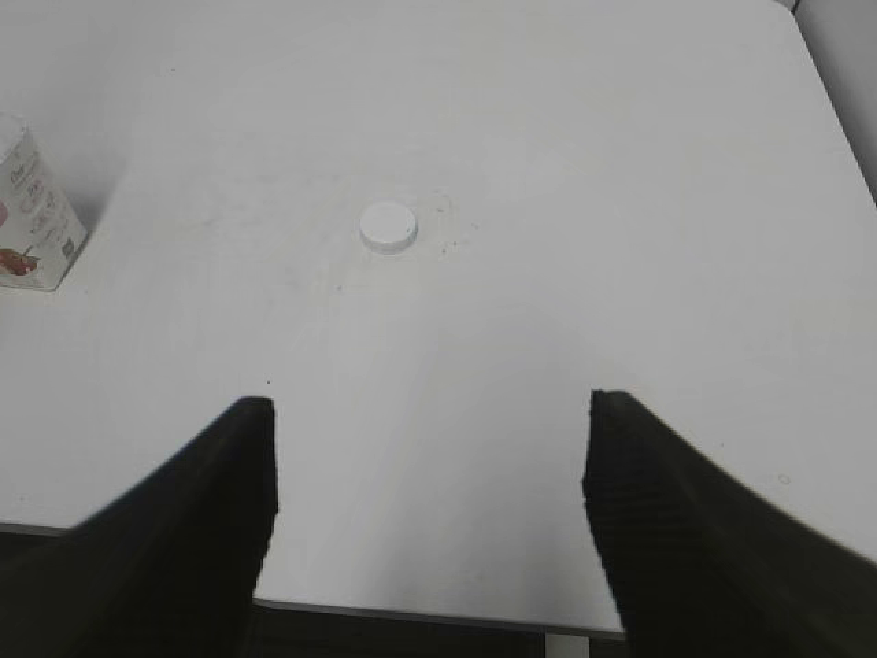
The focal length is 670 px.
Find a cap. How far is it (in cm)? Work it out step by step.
Location: (388, 225)
Edge pixels: (359, 227), (417, 227)
Size in pixels = 417 - 359 = 58 px
True size: about 3.9 cm
Distance = focal length * true size / size in pixels = 670 * 3.9 / 58 = 45.1 cm
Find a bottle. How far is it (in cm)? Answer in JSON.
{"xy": [30, 214], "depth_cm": 38.9}
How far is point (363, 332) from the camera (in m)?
0.410
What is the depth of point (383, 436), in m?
0.370
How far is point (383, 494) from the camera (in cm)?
35.0
